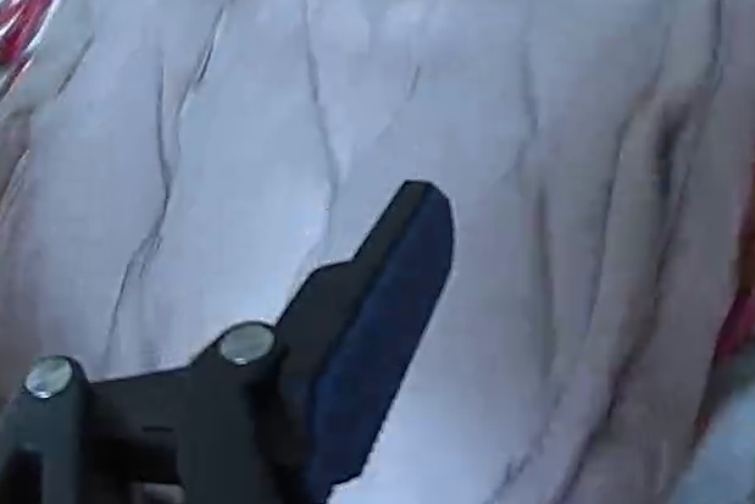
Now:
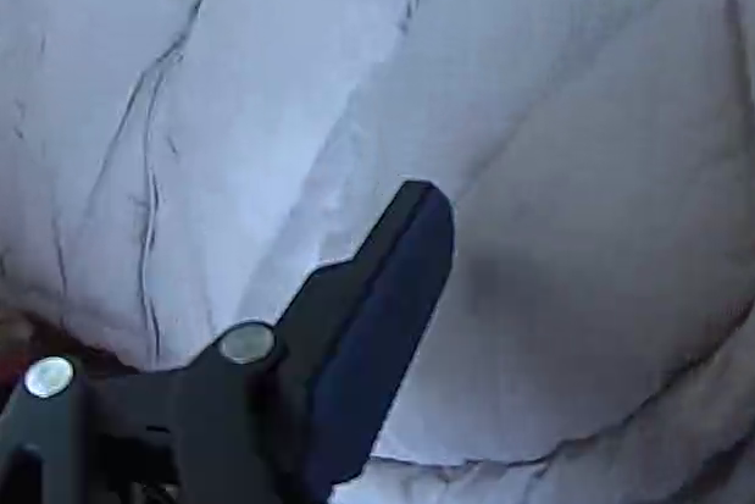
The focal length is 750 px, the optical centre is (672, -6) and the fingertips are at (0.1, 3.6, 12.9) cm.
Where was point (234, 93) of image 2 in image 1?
[205, 269]
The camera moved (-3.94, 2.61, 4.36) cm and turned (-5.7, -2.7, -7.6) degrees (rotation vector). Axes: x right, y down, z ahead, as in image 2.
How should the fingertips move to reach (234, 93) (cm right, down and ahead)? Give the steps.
Same point in image 1: (205, 269)
Lens distortion: too large to triangulate
Depth ≈ 19.8 cm
Right of the camera ≈ -13.3 cm
Down from the camera ≈ 3.0 cm
Offset = (right, down, depth) - fingertips = (-13.3, 3.0, 19.8) - (0.1, 3.6, 12.9) = (-13.4, -0.6, 6.9) cm
Would the fingertips close on that exact spot? no
